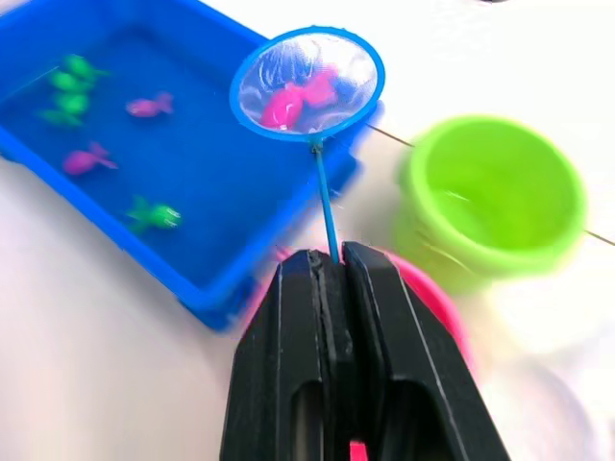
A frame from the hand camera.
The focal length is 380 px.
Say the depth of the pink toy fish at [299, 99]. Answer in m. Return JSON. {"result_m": 0.178}
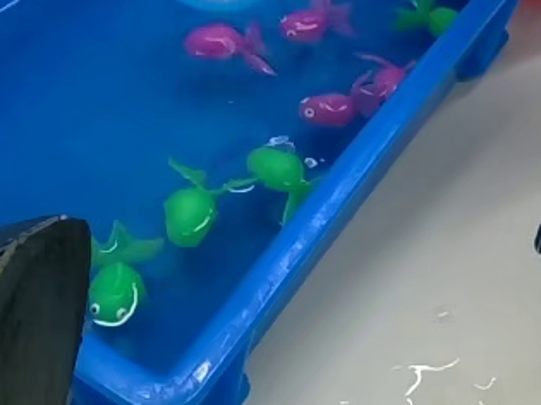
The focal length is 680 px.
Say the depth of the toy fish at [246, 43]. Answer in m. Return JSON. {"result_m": 0.297}
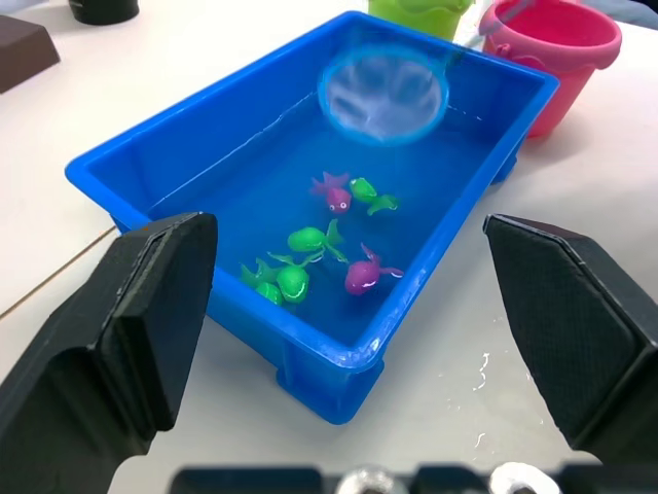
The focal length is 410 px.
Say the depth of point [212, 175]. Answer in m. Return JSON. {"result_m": 0.297}
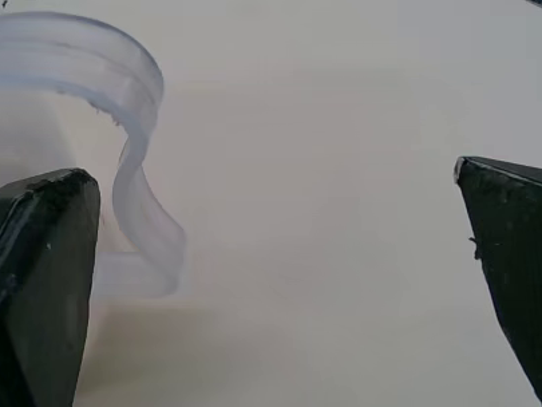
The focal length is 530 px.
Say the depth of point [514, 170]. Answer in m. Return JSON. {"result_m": 0.087}
